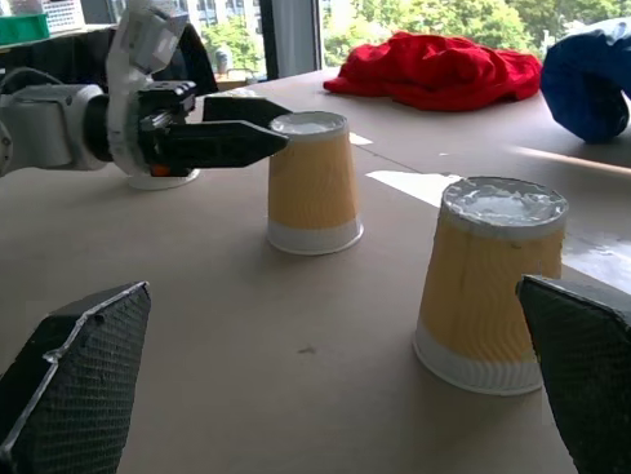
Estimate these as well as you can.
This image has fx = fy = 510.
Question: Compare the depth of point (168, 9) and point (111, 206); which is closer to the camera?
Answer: point (168, 9)

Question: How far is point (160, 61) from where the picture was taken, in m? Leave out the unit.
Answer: 0.359

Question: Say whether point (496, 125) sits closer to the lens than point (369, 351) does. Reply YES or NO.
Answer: NO

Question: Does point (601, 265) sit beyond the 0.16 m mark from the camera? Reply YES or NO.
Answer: YES

